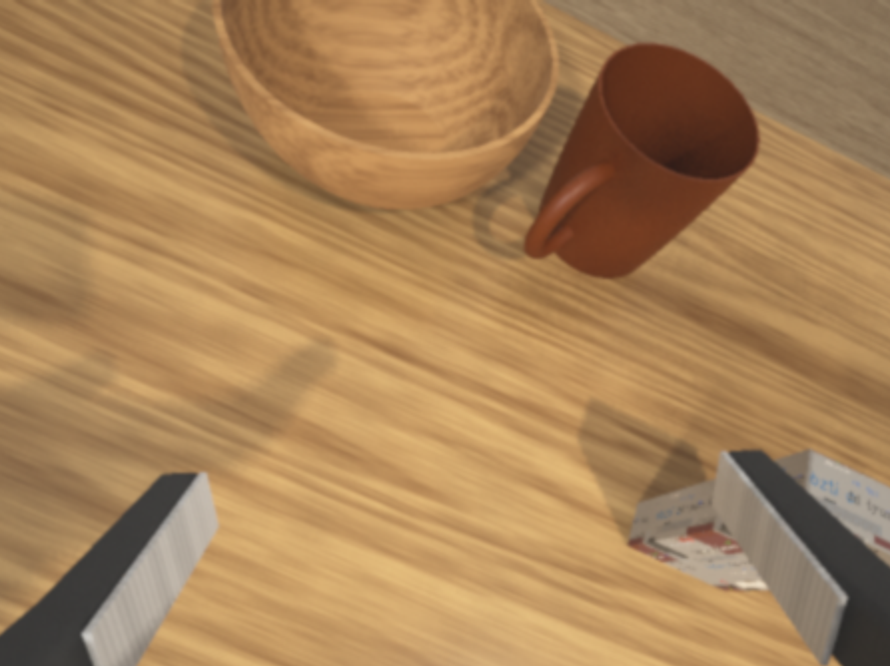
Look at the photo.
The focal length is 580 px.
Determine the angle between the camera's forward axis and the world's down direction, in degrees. around 28°
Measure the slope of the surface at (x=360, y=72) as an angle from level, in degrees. around 43°
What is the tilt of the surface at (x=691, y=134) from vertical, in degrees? around 2°
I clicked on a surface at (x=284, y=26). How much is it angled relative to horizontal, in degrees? around 64°
